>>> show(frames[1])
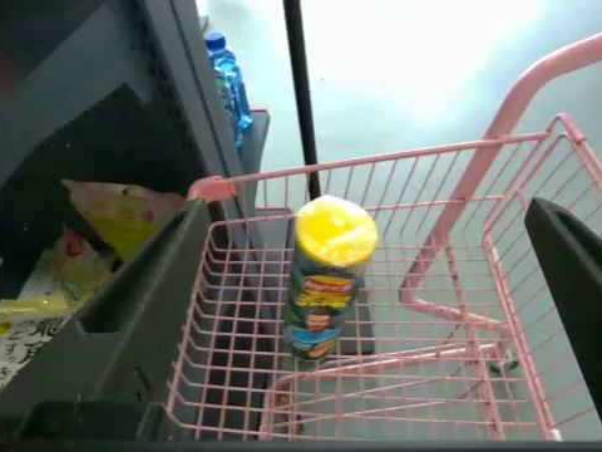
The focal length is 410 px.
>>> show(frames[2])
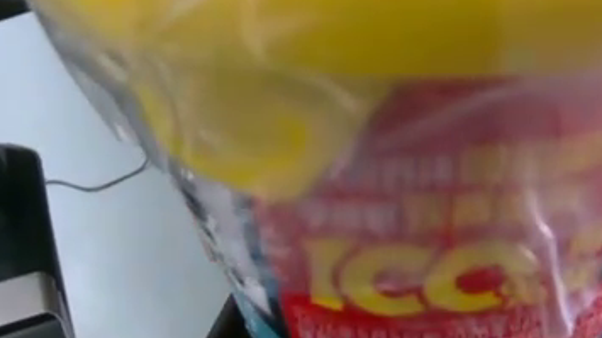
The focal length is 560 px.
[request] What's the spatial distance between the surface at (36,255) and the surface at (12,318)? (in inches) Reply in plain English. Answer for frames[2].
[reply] Straight-line distance, the surface at (36,255) to the surface at (12,318): 2.9 inches.
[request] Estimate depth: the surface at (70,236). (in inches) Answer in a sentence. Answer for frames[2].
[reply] The distance between the lens and the surface at (70,236) is 49.4 inches.
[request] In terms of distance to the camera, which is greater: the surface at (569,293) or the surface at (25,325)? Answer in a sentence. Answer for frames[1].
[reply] Looking at the surface at (569,293) and the surface at (25,325), the one further back is the surface at (25,325).
